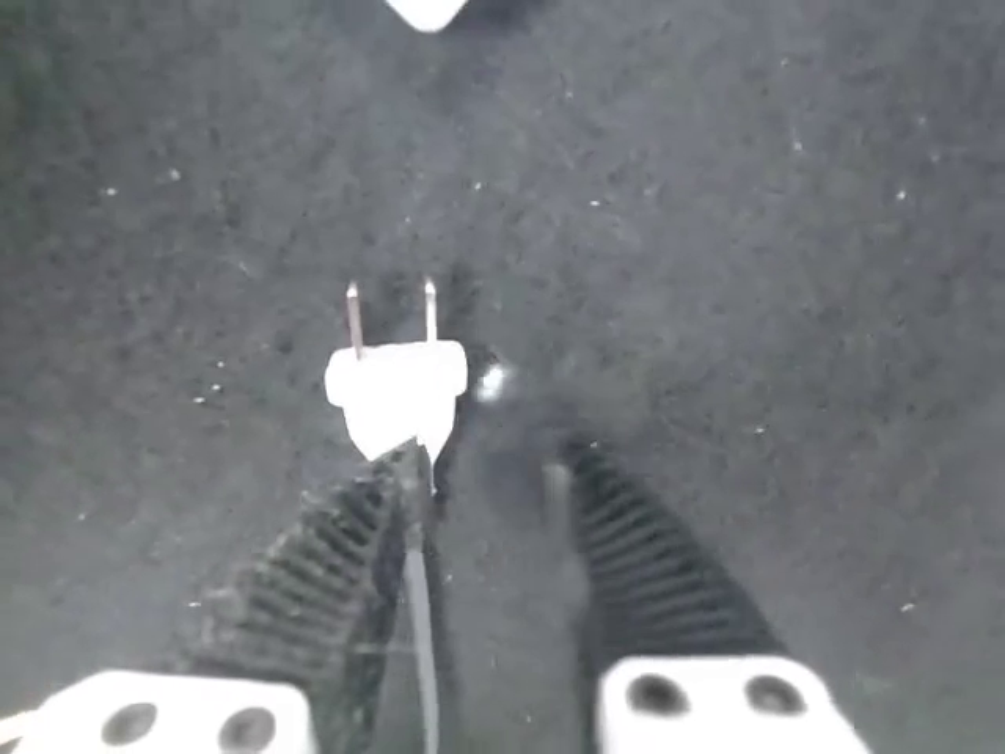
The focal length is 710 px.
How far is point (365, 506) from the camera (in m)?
0.11
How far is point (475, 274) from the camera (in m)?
0.12
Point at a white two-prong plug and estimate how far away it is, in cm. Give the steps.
Location: (396, 391)
Edge pixels: (325, 371), (467, 371)
Span in the image = 467 - 325 = 142 px
Real span: about 2.5 cm
Depth = focal length * real span / span in the image = 710 * 2.5 / 142 = 12.5 cm
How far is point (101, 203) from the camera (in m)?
0.12
